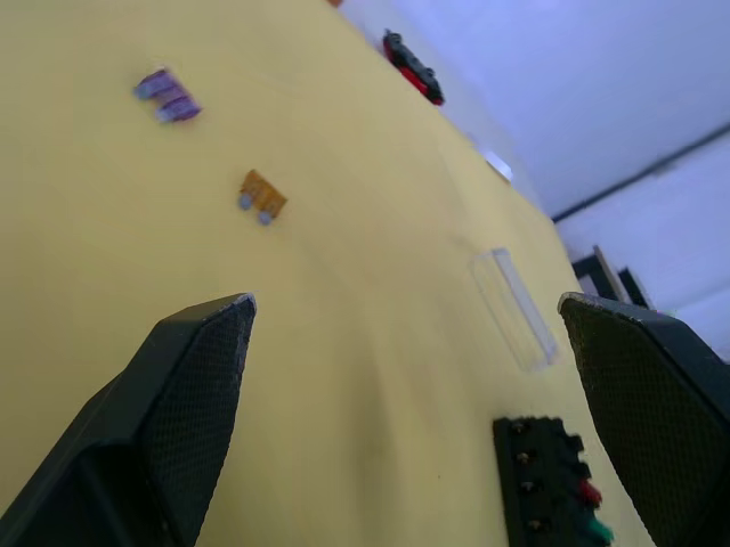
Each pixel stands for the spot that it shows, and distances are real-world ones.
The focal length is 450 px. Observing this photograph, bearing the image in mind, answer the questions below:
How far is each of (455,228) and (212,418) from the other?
0.980 feet

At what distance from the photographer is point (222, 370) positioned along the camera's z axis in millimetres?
80

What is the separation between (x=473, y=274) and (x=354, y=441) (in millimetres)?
206

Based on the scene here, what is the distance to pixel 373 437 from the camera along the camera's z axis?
6.61 inches

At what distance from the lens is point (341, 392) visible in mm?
165

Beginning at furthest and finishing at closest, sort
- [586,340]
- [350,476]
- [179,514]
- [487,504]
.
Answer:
[487,504] → [350,476] → [586,340] → [179,514]

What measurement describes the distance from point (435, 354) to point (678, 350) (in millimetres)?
171

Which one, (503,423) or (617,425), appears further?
(503,423)

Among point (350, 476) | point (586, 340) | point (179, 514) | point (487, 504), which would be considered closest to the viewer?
point (179, 514)

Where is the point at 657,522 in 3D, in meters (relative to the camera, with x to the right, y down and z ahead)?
(0.045, 0.038, 0.068)

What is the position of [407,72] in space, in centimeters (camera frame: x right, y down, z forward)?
(4.7, -21.3, 47.2)

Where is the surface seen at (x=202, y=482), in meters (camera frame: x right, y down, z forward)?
(-0.025, 0.033, 0.071)

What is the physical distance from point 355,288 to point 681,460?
15.1 centimetres

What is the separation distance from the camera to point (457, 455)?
207mm

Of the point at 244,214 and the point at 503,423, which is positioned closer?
the point at 244,214

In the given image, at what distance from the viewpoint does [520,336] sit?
0.332m

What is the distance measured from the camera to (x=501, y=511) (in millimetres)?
212

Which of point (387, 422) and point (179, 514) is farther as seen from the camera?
point (387, 422)

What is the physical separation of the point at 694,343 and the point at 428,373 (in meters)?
0.158

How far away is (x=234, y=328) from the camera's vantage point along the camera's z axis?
8.7 centimetres

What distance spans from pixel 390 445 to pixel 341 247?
0.089 m

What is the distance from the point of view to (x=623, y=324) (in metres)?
0.076

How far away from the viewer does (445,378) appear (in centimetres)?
23.2
